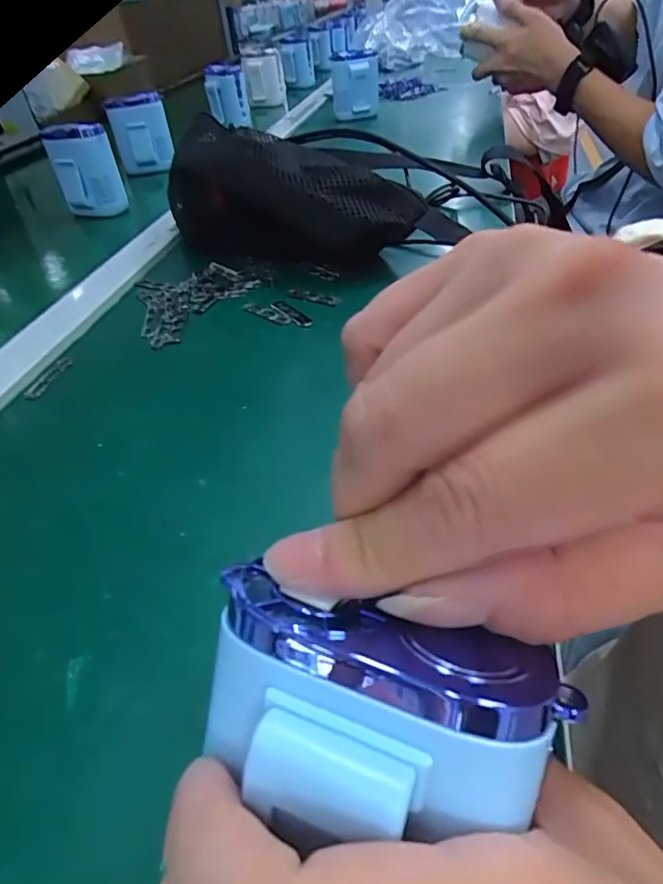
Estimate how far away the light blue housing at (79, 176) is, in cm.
55.2
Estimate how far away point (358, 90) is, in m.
0.769
